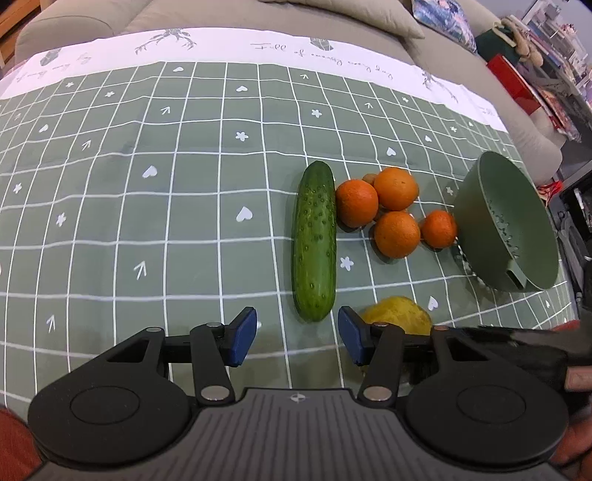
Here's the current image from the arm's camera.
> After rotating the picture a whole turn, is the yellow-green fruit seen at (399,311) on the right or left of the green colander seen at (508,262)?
Left
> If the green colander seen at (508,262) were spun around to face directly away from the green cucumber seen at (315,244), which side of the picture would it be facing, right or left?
Right
